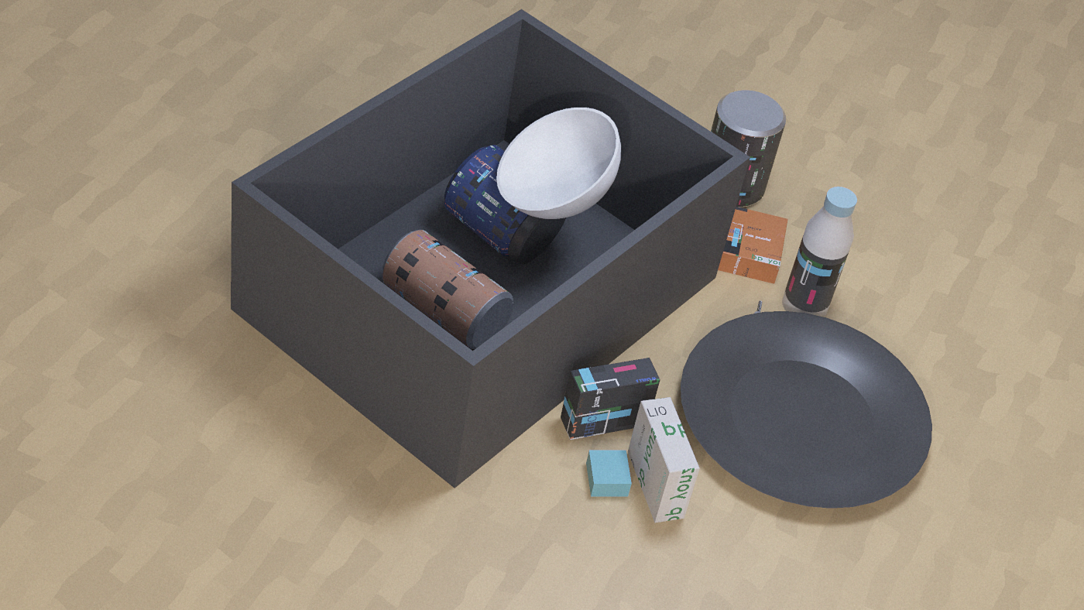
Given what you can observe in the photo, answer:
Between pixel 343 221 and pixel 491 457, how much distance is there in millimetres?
304

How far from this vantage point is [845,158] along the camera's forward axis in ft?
6.657

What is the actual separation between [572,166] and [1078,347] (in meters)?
0.563

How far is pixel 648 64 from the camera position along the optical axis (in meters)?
2.099

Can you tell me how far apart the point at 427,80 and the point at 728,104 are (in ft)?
1.095

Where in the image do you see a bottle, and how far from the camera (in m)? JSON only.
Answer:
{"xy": [821, 255], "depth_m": 1.774}

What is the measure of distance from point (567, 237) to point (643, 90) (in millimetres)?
182

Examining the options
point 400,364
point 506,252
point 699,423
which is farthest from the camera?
point 506,252

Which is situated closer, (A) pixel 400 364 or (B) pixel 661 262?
(A) pixel 400 364

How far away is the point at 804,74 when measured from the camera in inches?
83.63

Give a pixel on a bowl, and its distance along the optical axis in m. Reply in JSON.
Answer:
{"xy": [560, 163], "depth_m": 1.806}

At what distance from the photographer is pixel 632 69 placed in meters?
2.089

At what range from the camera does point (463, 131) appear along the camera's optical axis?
1887 millimetres

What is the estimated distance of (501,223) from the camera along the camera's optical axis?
1.791 metres

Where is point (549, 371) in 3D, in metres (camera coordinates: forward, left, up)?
(1.656, -0.007, -0.062)

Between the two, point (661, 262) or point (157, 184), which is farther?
point (157, 184)

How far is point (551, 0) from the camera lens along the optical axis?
85.03 inches

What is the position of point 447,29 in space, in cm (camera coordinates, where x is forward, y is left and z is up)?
(209.5, 11.1, 32.1)

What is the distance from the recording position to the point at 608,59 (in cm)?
209.6
